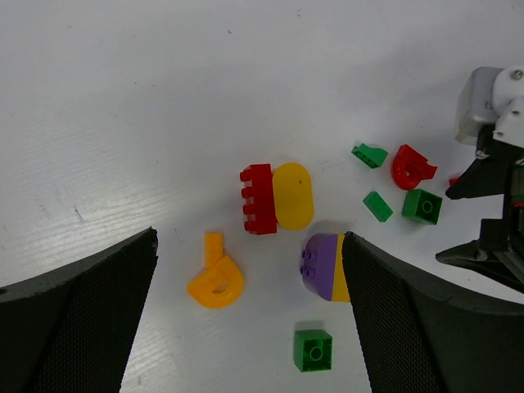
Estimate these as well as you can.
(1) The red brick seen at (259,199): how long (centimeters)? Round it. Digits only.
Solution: 6
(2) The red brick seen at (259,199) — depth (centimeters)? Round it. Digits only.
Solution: 29
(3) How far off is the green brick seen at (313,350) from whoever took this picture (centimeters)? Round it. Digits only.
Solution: 31
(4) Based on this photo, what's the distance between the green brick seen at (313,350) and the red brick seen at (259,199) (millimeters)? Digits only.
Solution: 158
